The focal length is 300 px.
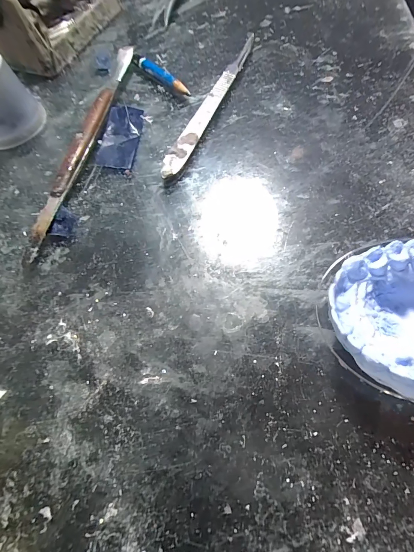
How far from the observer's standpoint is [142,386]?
0.127m

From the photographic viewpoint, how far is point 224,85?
195mm

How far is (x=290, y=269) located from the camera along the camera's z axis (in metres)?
0.141

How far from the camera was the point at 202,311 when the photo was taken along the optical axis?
136 millimetres

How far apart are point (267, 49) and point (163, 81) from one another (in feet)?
0.265

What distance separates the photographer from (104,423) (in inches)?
4.85

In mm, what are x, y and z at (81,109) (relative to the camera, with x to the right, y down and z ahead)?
(-83, -112, 208)

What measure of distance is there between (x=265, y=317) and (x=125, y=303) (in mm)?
65

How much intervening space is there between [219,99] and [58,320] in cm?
16.1

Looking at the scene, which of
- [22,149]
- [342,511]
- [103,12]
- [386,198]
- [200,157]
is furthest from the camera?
[103,12]

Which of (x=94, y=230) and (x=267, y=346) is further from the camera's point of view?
(x=94, y=230)

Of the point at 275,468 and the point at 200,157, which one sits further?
the point at 200,157

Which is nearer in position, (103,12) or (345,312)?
(345,312)

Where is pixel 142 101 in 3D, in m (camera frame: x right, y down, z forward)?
(-0.042, -0.117, 0.203)

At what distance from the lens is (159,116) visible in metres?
0.196

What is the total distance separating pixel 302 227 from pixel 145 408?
10.9 cm

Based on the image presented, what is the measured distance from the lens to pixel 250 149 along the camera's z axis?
174mm

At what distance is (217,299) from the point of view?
0.137 metres

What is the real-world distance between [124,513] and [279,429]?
61 millimetres

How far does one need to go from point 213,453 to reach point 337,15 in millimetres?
304

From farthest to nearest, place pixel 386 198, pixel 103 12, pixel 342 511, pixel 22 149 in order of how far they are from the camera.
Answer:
pixel 103 12
pixel 22 149
pixel 386 198
pixel 342 511

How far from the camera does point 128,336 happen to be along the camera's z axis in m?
0.137

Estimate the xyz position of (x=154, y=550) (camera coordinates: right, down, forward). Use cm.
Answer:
(-1.7, 9.1, 10.4)
